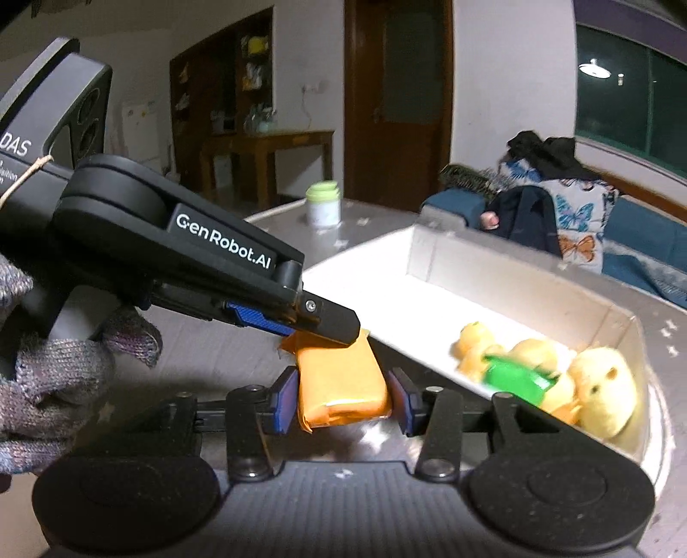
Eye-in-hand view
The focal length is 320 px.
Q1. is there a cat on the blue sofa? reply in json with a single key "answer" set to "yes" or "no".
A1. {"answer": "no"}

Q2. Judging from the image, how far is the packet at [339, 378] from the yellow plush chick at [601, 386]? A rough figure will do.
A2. 176 millimeters or so.

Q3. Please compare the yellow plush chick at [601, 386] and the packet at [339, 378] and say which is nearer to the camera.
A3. The packet is in front.

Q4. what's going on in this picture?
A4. a gripper is holding an orange packet over a table next to a white box with yellow plush toys and a green item in it, while another gripper held by a gloved hand reaches in from the left.

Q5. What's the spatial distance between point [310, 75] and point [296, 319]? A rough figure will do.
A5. My estimate is 2749 millimeters.

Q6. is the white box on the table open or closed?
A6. the white box is open at the top.

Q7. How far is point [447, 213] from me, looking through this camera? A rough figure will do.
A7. The depth is 1203 millimeters.

